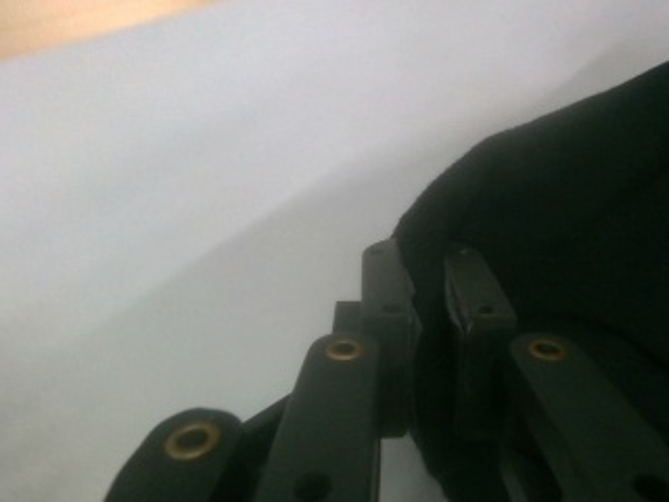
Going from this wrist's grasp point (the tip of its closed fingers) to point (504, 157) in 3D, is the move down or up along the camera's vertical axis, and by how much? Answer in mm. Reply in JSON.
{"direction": "up", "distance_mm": 41}

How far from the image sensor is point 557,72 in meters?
0.294

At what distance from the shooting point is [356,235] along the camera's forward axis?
211 mm

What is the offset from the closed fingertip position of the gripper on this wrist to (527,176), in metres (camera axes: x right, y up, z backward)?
(0.052, 0.035, -0.050)

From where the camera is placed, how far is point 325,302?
193 mm

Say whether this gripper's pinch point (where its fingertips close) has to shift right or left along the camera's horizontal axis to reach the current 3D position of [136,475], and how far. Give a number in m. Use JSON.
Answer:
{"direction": "left", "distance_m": 0.042}

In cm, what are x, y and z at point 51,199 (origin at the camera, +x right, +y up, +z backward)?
(-12.0, 2.2, -20.3)

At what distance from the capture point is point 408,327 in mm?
80

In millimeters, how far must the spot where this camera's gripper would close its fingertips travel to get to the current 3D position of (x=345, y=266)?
92

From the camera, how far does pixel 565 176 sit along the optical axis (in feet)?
0.553

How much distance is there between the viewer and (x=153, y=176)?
0.706 ft

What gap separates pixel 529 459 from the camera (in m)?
0.064

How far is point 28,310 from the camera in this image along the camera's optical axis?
0.179 metres

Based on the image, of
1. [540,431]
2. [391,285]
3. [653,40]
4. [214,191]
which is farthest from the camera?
[653,40]

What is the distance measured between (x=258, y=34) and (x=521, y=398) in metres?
0.267

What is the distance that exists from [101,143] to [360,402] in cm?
20.8

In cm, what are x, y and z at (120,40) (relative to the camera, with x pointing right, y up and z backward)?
(-11.6, 11.4, -25.6)

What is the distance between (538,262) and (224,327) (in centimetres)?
12.6

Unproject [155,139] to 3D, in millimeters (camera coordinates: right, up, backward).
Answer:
(-85, 54, -226)

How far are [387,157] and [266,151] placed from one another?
2.45 inches

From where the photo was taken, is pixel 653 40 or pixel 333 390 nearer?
pixel 333 390

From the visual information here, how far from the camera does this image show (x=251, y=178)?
22.1cm

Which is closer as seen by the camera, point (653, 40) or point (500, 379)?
point (500, 379)

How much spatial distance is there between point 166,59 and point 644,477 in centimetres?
27.4

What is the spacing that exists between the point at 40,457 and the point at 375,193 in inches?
6.52

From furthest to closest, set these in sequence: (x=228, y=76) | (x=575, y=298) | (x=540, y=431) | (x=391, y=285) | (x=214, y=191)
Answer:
(x=228, y=76) > (x=214, y=191) > (x=575, y=298) > (x=391, y=285) > (x=540, y=431)

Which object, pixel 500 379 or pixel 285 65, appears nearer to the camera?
pixel 500 379
